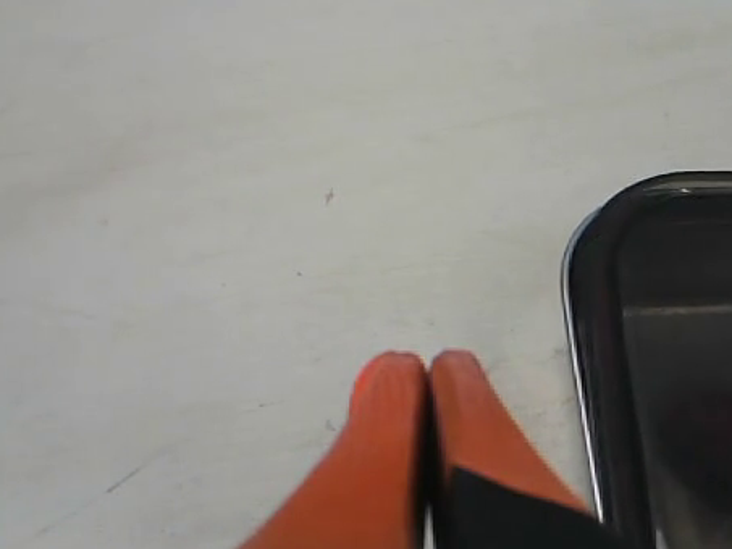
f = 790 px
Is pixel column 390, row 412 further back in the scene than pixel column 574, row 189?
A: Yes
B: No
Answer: B: No
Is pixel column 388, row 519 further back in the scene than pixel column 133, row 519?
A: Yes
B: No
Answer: B: No
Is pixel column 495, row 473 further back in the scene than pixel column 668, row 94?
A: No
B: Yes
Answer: A: No
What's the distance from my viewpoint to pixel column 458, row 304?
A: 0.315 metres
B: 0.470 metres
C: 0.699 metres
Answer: A: 0.315 metres
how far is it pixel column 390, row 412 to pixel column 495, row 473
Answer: 0.018 metres
